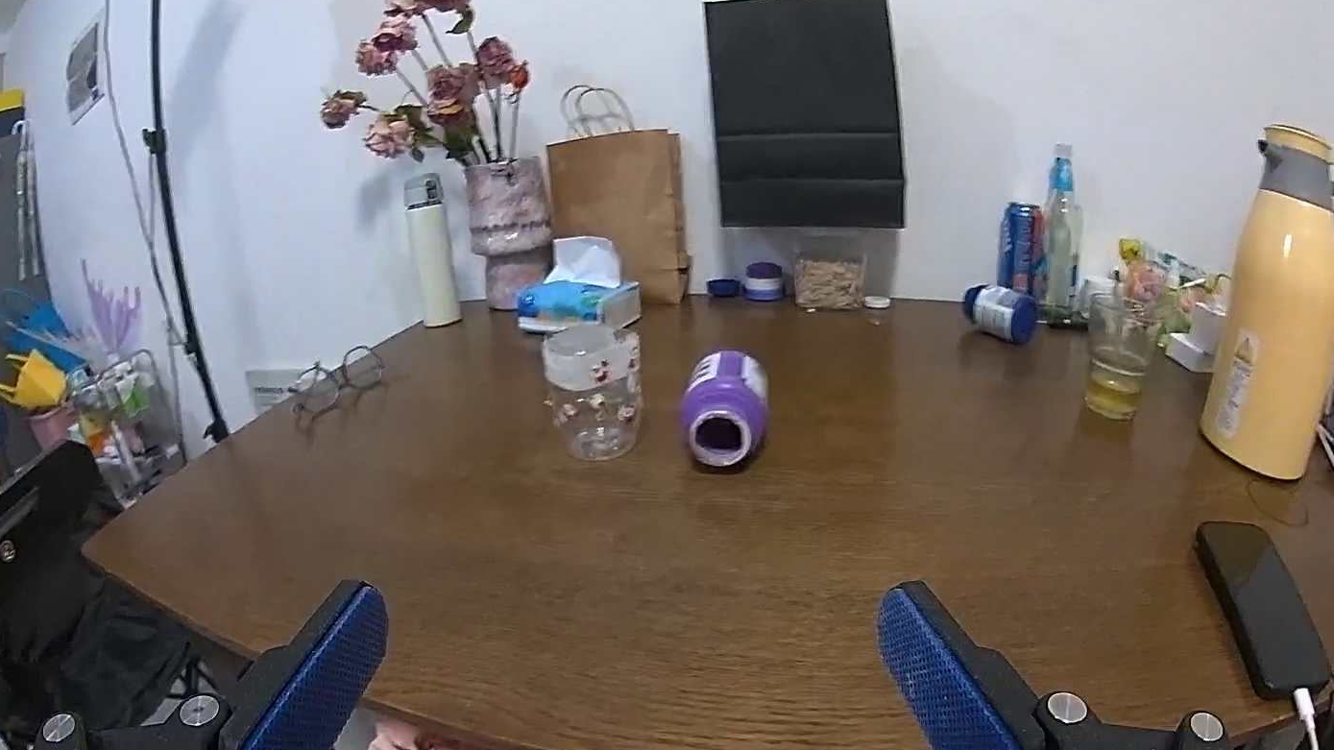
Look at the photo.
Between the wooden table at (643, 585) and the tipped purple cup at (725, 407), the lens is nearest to the wooden table.
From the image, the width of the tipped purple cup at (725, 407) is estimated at 6.4 cm.
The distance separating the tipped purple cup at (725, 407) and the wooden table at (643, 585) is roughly 14.0 cm.
